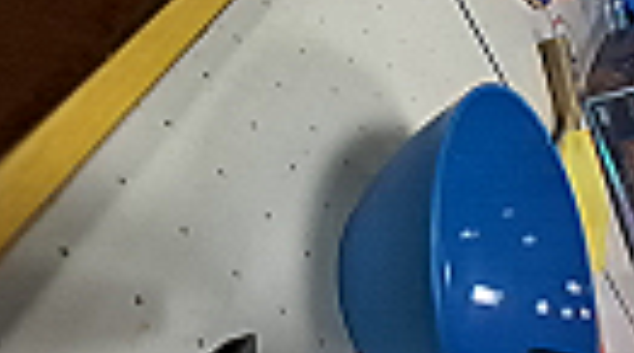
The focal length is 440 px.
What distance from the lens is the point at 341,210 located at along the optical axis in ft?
0.663

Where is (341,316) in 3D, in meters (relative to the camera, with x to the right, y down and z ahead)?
(0.011, 0.061, 0.191)

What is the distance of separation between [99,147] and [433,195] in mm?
94

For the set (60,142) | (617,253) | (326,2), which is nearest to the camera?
(60,142)

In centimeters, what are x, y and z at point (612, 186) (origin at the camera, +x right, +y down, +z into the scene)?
(39.6, 1.3, 58.7)

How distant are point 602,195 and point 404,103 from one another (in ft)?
1.322

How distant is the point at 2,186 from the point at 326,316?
0.420ft

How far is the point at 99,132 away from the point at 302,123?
94mm

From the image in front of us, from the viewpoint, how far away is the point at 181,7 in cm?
13.9

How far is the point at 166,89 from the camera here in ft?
0.489

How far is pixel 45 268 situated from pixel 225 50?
0.318 feet

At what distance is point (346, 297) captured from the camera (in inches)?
7.04

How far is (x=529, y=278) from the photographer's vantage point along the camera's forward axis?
23.0 cm

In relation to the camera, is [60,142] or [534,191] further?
[534,191]

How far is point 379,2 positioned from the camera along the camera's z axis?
255mm

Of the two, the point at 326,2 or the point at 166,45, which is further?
the point at 326,2

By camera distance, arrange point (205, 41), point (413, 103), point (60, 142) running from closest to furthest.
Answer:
point (60, 142), point (205, 41), point (413, 103)

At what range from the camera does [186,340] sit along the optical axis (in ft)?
0.461

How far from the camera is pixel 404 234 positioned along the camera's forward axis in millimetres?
134

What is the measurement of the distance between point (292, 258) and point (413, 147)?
6.6cm

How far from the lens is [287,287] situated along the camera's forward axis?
17.3cm

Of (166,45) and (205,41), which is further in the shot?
(205,41)

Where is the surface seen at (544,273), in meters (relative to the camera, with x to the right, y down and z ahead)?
(0.118, 0.050, 0.228)
